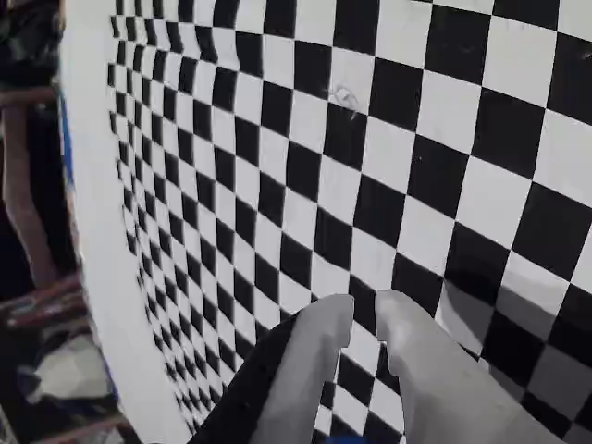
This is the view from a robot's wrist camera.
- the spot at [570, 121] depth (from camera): 4.4 in.
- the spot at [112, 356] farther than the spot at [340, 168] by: 18.3 in.
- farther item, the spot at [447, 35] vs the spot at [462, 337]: The spot at [462, 337].
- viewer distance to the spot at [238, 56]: 8.3 in.
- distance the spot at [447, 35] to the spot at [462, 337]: 3.7 in.
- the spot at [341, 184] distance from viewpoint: 7.1 in.
